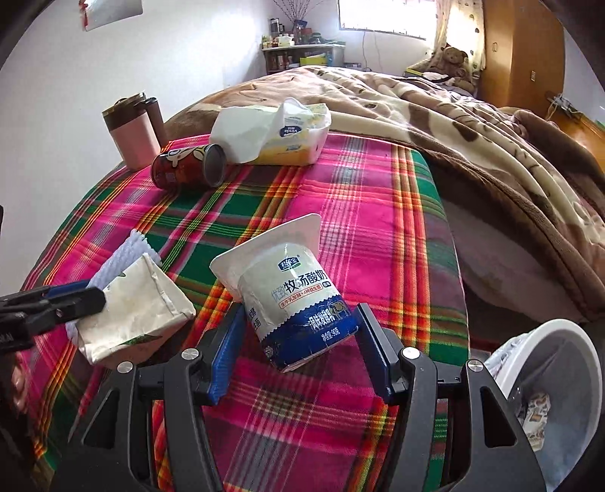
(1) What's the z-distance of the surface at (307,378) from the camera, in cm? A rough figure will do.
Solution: Roughly 12 cm.
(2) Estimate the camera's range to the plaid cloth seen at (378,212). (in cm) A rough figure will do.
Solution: Roughly 20 cm.
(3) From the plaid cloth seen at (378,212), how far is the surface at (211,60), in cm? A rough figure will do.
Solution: Roughly 183 cm.
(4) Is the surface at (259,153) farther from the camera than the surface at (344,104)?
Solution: No.
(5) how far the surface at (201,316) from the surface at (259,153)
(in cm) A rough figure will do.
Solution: Roughly 17 cm.
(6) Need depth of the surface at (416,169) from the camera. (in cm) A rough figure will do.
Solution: Roughly 24 cm.
